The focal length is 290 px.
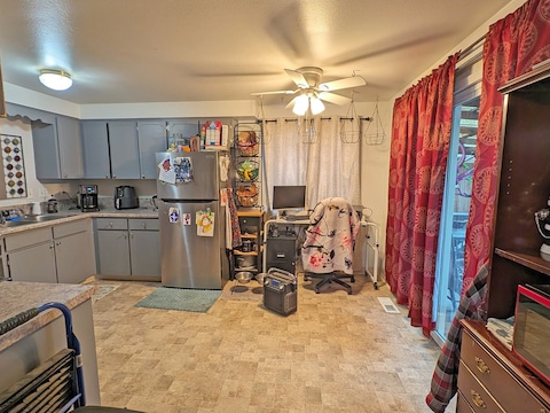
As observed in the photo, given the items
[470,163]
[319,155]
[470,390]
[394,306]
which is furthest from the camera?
[319,155]

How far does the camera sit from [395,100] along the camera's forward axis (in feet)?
11.1

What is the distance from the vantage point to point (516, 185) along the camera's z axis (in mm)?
1167

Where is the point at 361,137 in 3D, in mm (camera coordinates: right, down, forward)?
(1148, -928, 3944)

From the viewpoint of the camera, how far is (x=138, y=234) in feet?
12.3

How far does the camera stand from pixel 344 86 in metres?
2.42

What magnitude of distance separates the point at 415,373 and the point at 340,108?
3.09 metres

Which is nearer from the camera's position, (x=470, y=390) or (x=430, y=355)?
(x=470, y=390)

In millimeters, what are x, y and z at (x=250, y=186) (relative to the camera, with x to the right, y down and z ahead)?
(-349, -281, 4071)

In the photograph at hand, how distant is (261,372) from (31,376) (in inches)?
59.6

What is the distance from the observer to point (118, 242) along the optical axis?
3784 millimetres

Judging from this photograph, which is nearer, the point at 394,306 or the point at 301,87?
the point at 301,87

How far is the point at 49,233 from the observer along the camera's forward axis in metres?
3.18

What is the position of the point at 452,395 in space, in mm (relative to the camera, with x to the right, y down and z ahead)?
(916, 977, 1544)

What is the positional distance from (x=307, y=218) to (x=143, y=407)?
2582 millimetres

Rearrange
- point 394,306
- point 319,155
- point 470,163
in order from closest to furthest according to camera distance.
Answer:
1. point 470,163
2. point 394,306
3. point 319,155

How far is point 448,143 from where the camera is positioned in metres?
2.17

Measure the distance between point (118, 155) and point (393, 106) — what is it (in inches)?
144

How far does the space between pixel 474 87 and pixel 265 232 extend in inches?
97.5

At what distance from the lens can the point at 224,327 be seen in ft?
8.85

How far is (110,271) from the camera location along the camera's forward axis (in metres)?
3.84

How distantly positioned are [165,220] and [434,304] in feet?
9.68

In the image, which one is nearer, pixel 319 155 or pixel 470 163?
pixel 470 163
